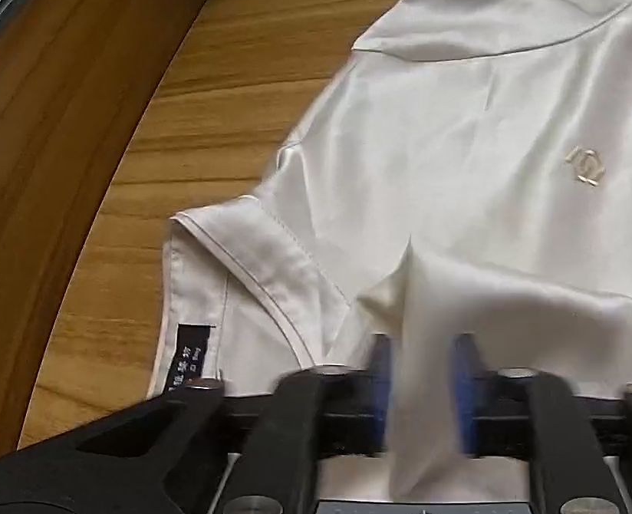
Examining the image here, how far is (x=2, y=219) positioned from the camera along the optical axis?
270 mm

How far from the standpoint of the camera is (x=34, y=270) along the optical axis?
0.292 meters

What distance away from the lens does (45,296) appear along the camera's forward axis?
0.982ft

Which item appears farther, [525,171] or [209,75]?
[209,75]

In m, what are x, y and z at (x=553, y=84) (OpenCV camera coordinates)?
(0.126, -0.093, 0.281)

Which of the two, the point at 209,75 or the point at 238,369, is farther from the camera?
the point at 209,75

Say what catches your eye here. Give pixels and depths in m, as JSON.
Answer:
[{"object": "white shirt", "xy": [621, 165], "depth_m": 0.244}, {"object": "wooden table", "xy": [247, 57], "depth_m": 0.376}]

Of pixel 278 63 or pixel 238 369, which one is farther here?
pixel 278 63

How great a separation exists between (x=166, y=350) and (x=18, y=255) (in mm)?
100

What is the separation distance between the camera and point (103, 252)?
1.051ft

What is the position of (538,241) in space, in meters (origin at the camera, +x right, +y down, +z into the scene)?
(0.097, -0.006, 0.238)

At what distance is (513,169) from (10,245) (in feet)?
0.862

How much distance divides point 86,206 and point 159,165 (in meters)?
0.053

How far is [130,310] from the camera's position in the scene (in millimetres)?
293

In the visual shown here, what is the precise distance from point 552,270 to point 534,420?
16.4 centimetres

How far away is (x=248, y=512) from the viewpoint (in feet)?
0.212

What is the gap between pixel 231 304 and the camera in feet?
0.890

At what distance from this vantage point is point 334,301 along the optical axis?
0.253 metres
